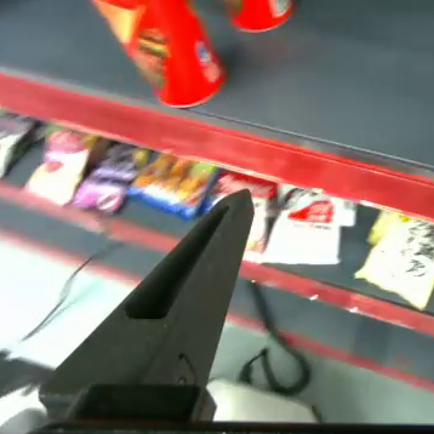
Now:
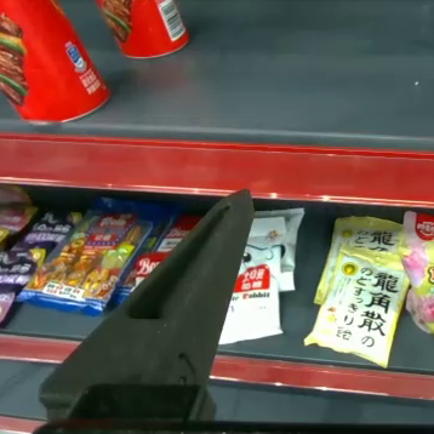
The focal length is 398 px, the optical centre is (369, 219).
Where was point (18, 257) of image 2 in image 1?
[124, 154]
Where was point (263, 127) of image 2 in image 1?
[355, 143]
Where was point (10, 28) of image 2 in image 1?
[158, 38]
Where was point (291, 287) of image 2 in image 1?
[351, 224]
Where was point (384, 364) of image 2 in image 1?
[422, 306]
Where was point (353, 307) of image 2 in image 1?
[402, 253]
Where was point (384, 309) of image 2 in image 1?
[430, 260]
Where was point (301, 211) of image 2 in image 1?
hidden
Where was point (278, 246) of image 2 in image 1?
hidden
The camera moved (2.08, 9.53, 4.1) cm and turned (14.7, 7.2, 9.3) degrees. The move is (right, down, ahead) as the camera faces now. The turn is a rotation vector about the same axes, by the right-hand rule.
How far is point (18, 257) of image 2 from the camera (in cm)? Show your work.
In image 1: (124, 154)
Lens distortion: small
Corrected for the turn = (124, 154) rotated by (-14.7, -7.2, -9.3) degrees = (48, 304)
Disparity in y = 304 - 257 = 47 px
Pixels from centre = 304 - 219 = 85 px
Depth = (focal length · move down - pixels from centre · move ahead) / disparity = (398 · 9.53 - 85 · 4.1) / 47 = (3792.94 - 348.5) / 47 = 3444.44 / 47 = 73.3 cm
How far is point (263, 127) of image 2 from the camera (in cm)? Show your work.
In image 1: (355, 143)
Lens distortion: small
Corrected for the turn = (355, 143) rotated by (-14.7, -7.2, -9.3) degrees = (301, 253)
Disparity in y = 253 - 127 = 126 px
Pixels from centre = 253 - 219 = 34 px
Depth = (focal length · move down - pixels from centre · move ahead) / disparity = (398 · 9.53 - 34 · 4.1) / 126 = (3792.94 - 139.4) / 126 = 3653.54 / 126 = 29.0 cm
